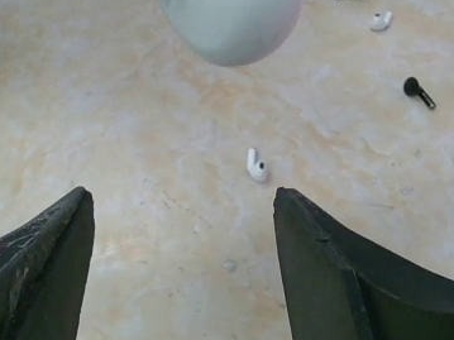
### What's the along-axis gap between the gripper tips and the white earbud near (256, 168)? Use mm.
143 millimetres

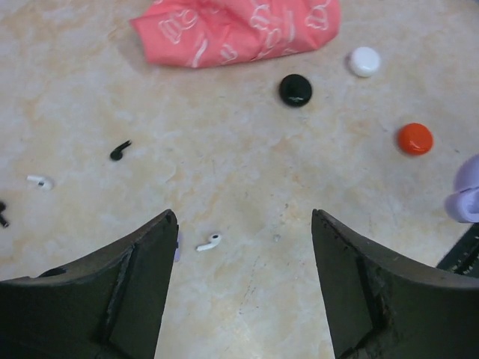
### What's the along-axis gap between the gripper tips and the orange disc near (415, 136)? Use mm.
235 millimetres

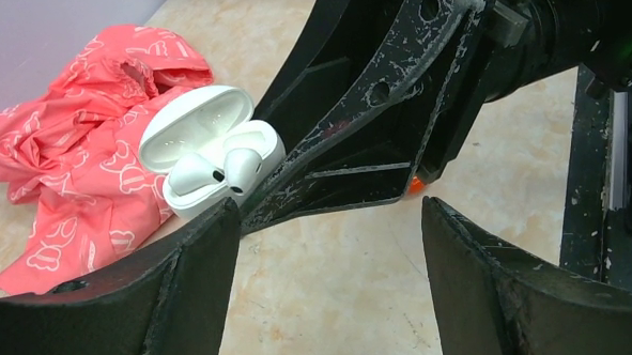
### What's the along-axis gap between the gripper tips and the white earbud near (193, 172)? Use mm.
10 millimetres

